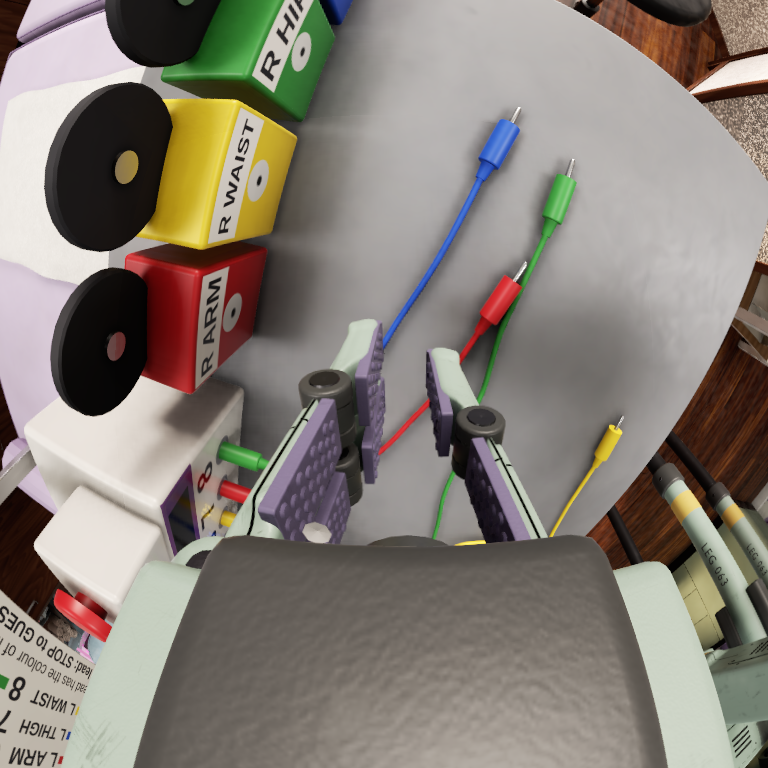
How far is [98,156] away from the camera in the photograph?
6.3cm

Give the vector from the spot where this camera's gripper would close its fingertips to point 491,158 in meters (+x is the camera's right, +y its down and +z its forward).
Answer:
(0.048, -0.120, 0.015)

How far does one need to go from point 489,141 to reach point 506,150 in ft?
0.034

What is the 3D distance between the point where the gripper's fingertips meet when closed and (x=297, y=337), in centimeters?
11.0

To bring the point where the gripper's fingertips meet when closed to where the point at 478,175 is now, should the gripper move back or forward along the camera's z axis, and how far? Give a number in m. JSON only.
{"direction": "forward", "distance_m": 0.023}

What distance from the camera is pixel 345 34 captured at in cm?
12.2

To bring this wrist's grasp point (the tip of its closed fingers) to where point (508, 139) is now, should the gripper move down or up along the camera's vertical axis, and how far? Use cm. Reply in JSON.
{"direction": "up", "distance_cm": 13.1}

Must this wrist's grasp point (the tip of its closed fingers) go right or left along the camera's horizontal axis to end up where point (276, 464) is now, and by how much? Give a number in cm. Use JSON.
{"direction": "left", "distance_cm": 3.0}

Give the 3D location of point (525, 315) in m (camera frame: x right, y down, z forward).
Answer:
(0.089, -0.043, 0.200)

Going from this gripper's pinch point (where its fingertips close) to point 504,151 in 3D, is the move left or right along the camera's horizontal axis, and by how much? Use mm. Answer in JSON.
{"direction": "right", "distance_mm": 56}

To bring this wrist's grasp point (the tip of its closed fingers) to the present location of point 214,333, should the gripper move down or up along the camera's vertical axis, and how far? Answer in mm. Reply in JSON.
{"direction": "up", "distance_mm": 26}

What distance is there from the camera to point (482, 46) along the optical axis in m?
0.122

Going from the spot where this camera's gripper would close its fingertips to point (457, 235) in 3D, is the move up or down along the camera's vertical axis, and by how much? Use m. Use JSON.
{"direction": "up", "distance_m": 0.087}

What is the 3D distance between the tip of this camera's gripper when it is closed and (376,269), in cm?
9.2

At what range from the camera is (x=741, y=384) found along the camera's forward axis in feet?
3.451

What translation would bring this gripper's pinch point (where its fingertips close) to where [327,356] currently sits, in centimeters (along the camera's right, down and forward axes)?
(-4.5, -2.0, 8.9)

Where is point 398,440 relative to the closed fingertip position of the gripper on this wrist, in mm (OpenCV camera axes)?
(2, 40, 118)

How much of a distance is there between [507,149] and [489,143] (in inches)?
0.40

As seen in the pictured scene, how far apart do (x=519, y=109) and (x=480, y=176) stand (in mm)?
49

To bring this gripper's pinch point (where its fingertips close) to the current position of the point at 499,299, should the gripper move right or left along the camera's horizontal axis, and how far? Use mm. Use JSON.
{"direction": "right", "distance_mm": 58}
